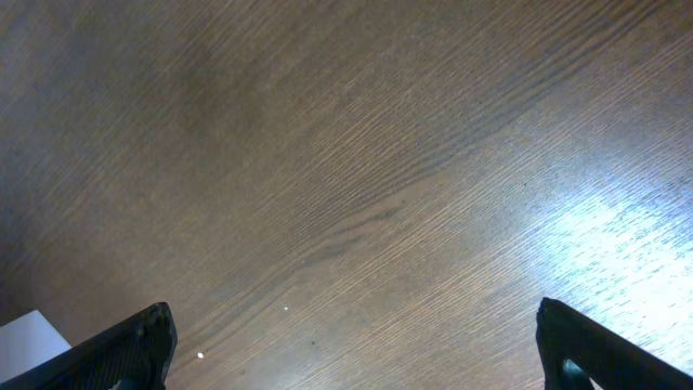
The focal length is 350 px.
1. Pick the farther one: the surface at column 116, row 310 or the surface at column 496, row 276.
The surface at column 116, row 310.
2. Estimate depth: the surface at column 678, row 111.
It's about 23 centimetres away.
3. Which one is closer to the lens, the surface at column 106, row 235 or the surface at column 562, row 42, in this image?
The surface at column 562, row 42 is closest.
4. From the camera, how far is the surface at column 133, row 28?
About 27 centimetres.
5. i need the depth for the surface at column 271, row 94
Approximately 27 centimetres.
